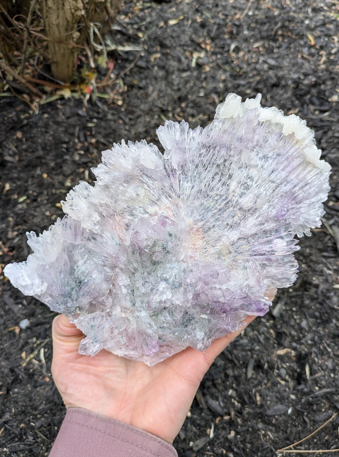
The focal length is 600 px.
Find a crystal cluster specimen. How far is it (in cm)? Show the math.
Location: (180, 233)
Endpoints: (57, 311), (314, 146)
Size in pixels = sqrt((314 - 57)^2 + (311 - 146)^2) = 305 px
Actual size: about 20.0 cm
Depth = focal length * actual size / size in pixels = 600 * 20.0 / 305 = 39.3 cm
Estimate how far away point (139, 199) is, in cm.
38.9
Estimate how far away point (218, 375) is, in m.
0.494
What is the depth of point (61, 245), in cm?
37.9
